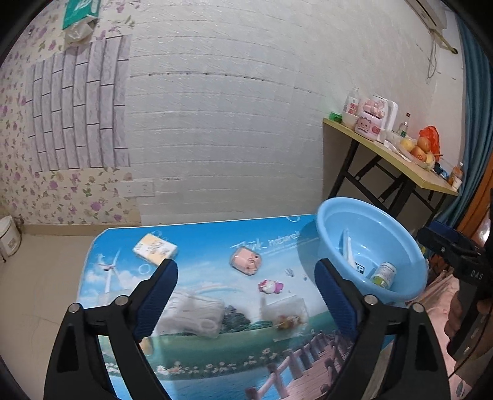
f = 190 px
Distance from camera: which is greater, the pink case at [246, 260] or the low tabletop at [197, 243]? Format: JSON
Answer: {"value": "low tabletop"}
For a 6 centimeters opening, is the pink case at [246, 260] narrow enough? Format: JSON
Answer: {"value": true}
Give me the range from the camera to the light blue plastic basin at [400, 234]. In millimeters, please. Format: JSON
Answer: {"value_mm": 315}
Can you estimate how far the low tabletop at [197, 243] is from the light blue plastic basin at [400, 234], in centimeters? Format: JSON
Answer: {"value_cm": 43.2}
